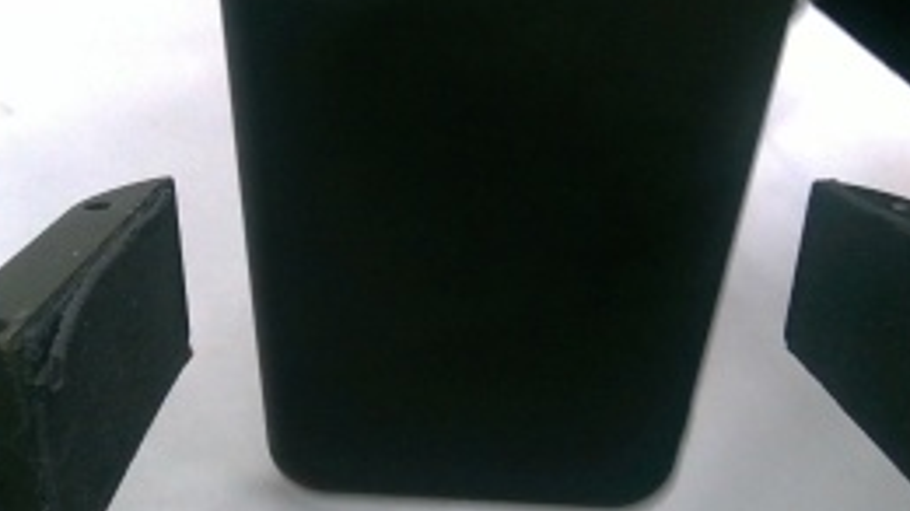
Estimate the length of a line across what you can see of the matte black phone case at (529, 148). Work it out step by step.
True span ≈ 7.4 cm
Edges: (239, 148), (754, 148)
Apparent span = 754 − 239 = 515 px
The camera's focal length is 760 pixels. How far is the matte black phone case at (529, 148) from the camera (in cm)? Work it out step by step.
Distance = focal length × true span / apparent span = 760 × 7.4 / 515 = 10.9 cm
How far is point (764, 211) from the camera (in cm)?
28.5
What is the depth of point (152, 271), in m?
0.088
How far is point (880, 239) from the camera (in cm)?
7.5
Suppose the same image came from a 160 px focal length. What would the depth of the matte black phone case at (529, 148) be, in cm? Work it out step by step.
Distance = focal length × true span / apparent span = 160 × 7.4 / 515 = 2.3 cm
